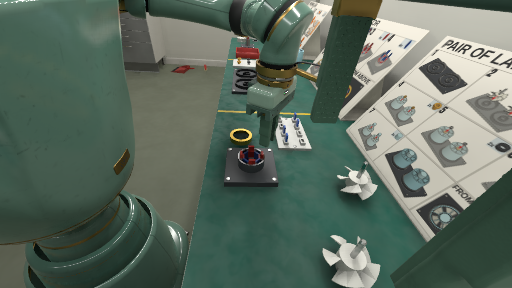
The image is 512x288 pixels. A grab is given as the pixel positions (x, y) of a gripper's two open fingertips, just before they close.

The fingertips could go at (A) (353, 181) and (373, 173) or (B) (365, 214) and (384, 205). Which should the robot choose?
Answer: A

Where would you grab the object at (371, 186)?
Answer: [[344, 170], [368, 169]]

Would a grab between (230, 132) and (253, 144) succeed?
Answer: Yes

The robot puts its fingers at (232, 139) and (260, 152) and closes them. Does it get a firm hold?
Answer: No

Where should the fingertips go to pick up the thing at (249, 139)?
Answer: [[225, 137], [256, 138]]

